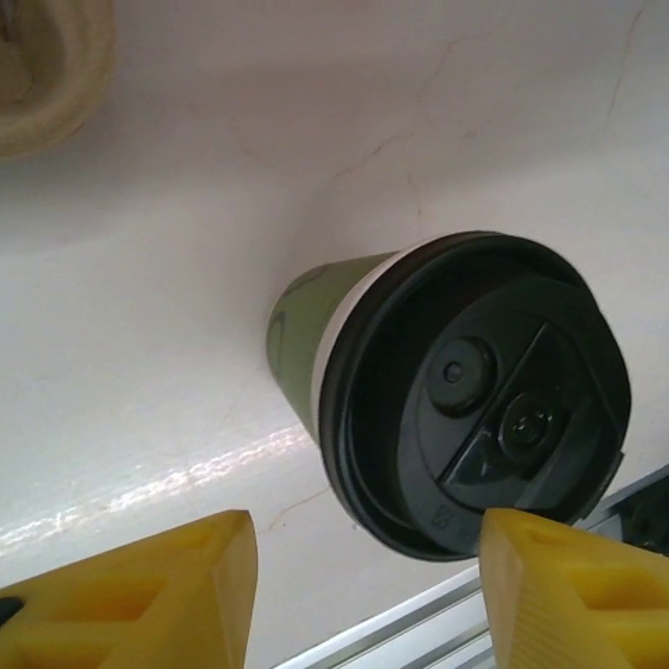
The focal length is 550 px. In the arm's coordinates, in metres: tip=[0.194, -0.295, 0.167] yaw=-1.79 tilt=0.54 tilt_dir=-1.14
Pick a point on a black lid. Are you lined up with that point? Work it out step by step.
Black lid: at (477, 389)
Where the gripper would land: (212, 375)
Gap right in the image ~ 0.043 m
Gap up in the image ~ 0.016 m (measured in the arm's xy plane; from this camera angle, the point appears below the landing spot)
Image right, in the arm's axes = (cos(yaw), sin(yaw)) = (cos(-1.79), sin(-1.79)) = (-0.217, -0.976)
Image up, in the arm's axes = (-sin(yaw), cos(yaw)) = (0.976, -0.217)
Move = gap right * image right + gap up * image up = 0.043 * (-0.217, -0.976) + 0.016 * (0.976, -0.217) = (0.006, -0.045) m
New position = tip + move = (0.194, -0.295) + (0.006, -0.045) = (0.200, -0.340) m
Distance to move = sqrt(0.006**2 + (-0.045)**2) = 0.045 m
Lined up (within 0.02 m)? 0.045 >= 0.02, so no
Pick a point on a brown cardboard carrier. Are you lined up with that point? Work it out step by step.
Brown cardboard carrier: at (10, 73)
Where the gripper would land: (212, 375)
Gap right in the image ~ -0.063 m
Gap up in the image ~ 0.111 m
Image right, in the arm's axes = (cos(yaw), sin(yaw)) = (cos(-1.79), sin(-1.79)) = (-0.217, -0.976)
Image up, in the arm's axes = (-sin(yaw), cos(yaw)) = (0.976, -0.217)
Move = gap right * image right + gap up * image up = -0.063 * (-0.217, -0.976) + 0.111 * (0.976, -0.217) = (0.122, 0.037) m
New position = tip + move = (0.194, -0.295) + (0.122, 0.037) = (0.316, -0.258) m
Distance to move = sqrt(0.122**2 + 0.037**2) = 0.127 m
Lined up (within 0.02 m)? 0.127 >= 0.02, so no
